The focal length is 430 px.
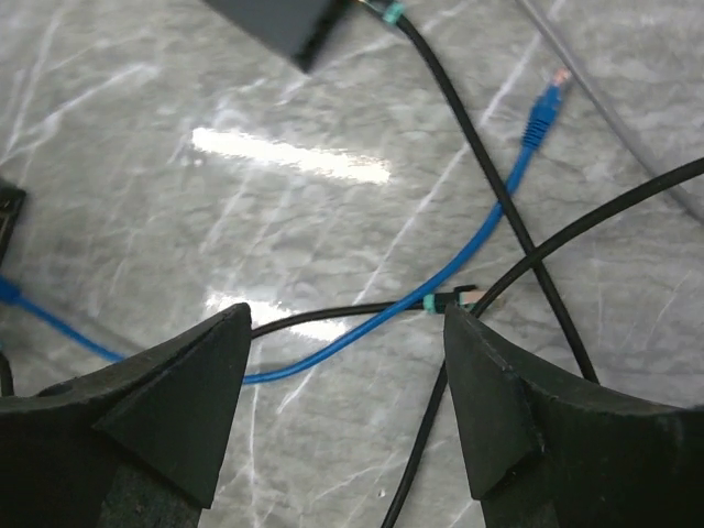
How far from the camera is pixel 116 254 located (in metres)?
0.304

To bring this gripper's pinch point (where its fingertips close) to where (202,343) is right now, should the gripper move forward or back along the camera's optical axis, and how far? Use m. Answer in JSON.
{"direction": "back", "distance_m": 0.043}

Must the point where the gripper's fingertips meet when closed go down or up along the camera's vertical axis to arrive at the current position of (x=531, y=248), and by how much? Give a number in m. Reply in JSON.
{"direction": "up", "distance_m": 0.026}

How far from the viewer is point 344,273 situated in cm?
27.1

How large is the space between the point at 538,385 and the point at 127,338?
30.3 centimetres

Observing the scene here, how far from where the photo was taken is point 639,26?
0.232m

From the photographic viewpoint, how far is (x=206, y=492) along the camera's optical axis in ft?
0.356

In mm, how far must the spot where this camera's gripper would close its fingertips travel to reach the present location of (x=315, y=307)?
130

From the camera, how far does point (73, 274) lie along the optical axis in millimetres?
312

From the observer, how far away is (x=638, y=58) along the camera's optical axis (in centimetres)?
23.3

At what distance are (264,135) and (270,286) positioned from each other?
0.097m

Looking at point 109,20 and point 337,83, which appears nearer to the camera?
point 337,83

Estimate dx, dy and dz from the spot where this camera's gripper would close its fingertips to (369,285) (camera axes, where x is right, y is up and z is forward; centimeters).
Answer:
(1.1, 0.4, 11.9)

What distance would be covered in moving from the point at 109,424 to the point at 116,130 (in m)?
0.291

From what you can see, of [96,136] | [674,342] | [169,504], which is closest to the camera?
[169,504]

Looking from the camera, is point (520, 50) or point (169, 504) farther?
point (520, 50)

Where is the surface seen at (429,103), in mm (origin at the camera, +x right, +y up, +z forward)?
(41, 93, 256)

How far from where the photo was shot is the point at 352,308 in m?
0.267

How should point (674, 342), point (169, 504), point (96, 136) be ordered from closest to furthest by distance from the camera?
point (169, 504)
point (674, 342)
point (96, 136)

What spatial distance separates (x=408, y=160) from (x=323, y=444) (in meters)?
0.188

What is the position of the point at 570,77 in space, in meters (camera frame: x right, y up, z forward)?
(0.117, 0.103, 0.240)

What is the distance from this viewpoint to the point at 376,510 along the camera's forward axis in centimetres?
27.5

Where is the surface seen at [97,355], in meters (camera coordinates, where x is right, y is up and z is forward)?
(-0.191, -0.068, 0.312)

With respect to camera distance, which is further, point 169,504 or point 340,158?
point 340,158

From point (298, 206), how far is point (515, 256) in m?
0.135

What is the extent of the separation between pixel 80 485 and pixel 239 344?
0.239 feet

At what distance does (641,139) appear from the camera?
0.768 ft
